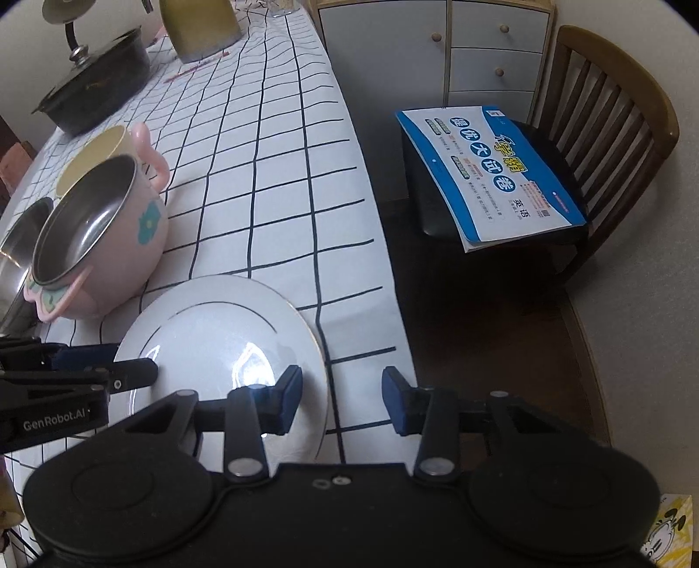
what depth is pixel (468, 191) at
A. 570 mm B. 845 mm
A
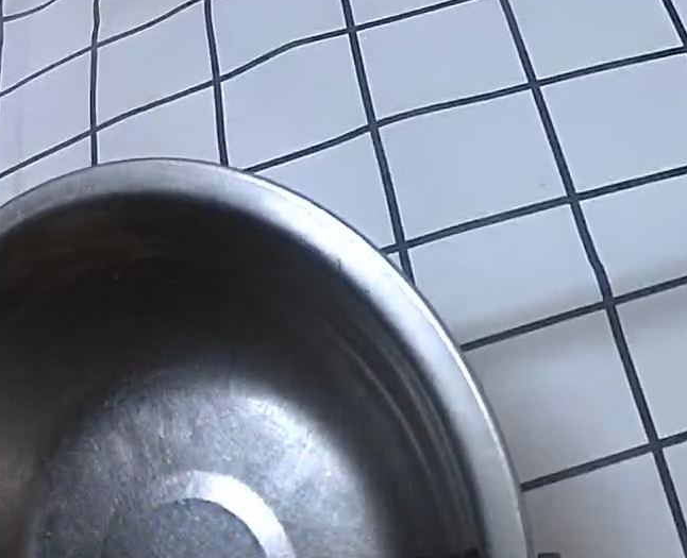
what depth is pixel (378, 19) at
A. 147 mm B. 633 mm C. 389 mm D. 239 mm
D
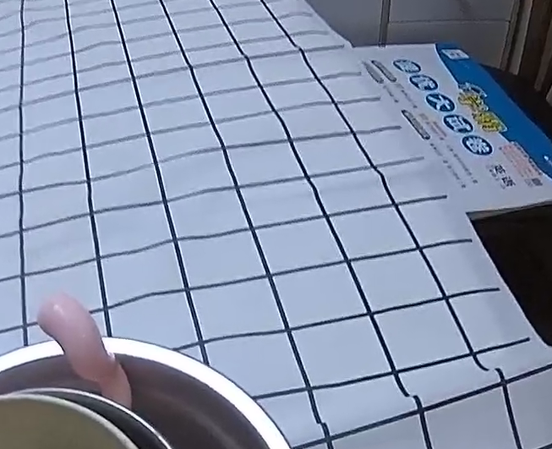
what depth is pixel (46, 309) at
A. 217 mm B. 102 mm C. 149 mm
A
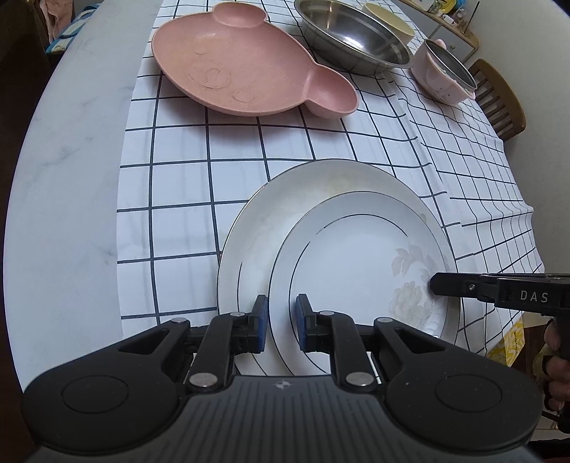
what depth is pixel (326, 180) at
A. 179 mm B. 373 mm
A
